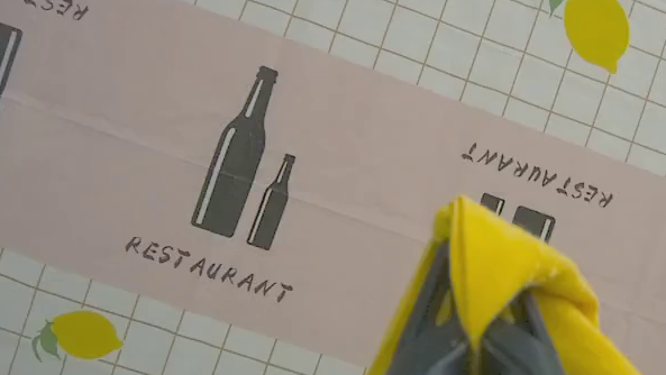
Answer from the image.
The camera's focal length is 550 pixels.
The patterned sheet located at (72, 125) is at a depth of 0.656 m.
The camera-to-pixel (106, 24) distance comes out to 0.656 m.
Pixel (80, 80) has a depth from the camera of 0.658 m.
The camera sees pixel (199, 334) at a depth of 0.622 m.
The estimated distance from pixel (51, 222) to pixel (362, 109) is 0.354 m.
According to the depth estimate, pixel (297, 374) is 0.604 m from the camera.
